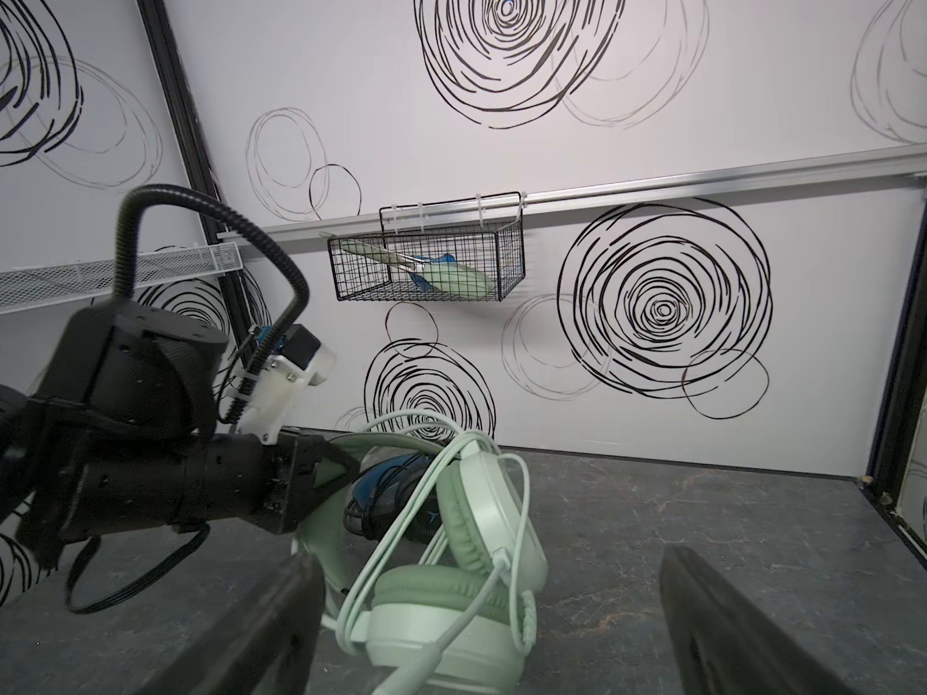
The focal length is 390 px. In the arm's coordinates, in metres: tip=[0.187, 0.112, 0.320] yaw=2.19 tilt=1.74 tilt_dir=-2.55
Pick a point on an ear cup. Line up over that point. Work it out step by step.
Ear cup: at (466, 544)
Spot straight below the gripper: below the image
Offset right in the image ≈ -0.027 m
Offset up in the image ≈ 0.133 m
Image right, in the arm's axes = (cos(yaw), sin(yaw)) = (cos(2.19), sin(2.19)) = (-0.580, 0.814)
Image up, in the arm's axes = (-sin(yaw), cos(yaw)) = (-0.814, -0.580)
Move = offset right × image right + offset up × image up = -0.027 × (-0.580, 0.814) + 0.133 × (-0.814, -0.580) = (-0.093, -0.099) m
New position = tip + move = (0.187, 0.112) + (-0.093, -0.099) = (0.094, 0.013) m
Distance to move = √((-0.093)² + (-0.099)²) = 0.136 m
Lined up before the move (within 0.02 m)? 0.136 ≥ 0.02, so no
